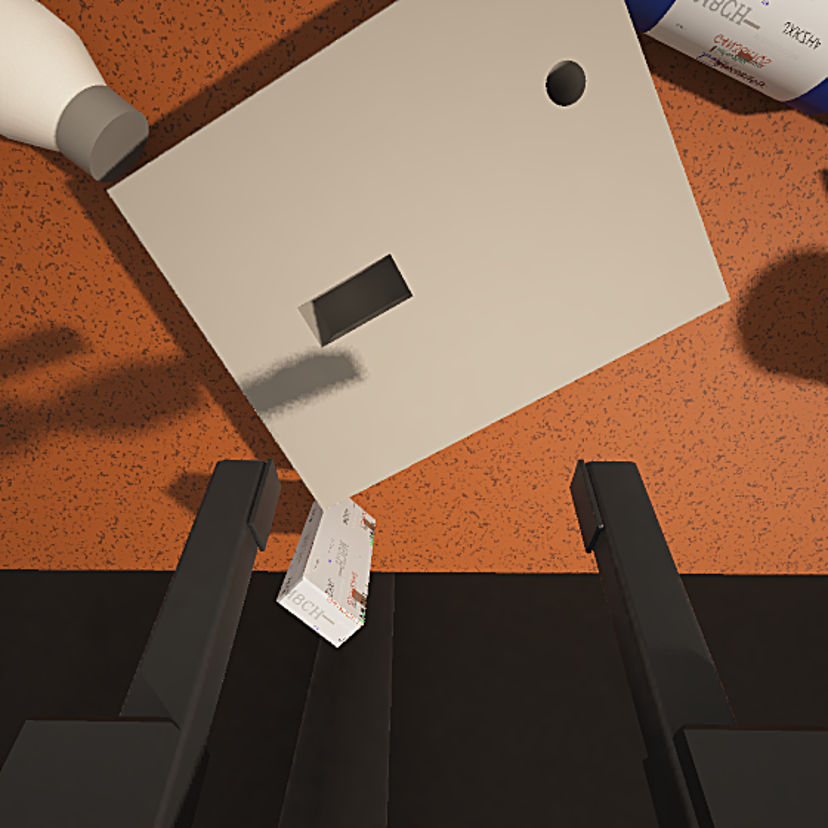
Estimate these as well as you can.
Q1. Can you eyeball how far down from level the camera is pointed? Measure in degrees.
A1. 73

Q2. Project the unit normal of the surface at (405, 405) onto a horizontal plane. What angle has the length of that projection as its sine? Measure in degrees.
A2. 0

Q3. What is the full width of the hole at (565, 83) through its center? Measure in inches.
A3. 0.5

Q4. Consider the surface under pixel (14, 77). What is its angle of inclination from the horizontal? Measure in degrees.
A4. 25

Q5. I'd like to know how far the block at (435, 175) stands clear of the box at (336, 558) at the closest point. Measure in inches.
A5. 0.2

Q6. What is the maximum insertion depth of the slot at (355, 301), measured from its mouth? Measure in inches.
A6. 1.3

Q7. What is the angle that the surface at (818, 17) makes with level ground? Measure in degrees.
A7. 33

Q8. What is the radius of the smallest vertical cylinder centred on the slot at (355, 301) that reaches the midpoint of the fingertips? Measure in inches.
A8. 1.7

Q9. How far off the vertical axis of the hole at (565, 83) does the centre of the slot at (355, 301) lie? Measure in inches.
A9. 4.0

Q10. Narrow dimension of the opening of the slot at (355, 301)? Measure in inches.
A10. 0.7

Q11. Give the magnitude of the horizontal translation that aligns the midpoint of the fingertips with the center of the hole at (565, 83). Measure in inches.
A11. 4.7

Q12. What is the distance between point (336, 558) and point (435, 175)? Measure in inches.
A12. 5.9

